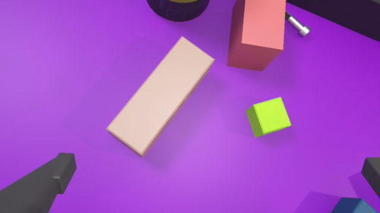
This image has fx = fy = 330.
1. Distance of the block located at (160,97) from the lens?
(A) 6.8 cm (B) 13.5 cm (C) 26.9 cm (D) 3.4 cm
C
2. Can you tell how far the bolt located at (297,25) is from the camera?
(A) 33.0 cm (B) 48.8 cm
A
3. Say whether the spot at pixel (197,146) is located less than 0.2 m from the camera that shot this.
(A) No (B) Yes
A
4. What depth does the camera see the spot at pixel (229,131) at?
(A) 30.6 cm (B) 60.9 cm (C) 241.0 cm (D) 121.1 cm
A
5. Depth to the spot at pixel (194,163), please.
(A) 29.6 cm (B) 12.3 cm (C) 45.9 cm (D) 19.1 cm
A
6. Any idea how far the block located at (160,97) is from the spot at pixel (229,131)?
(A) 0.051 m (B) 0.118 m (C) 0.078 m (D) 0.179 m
C
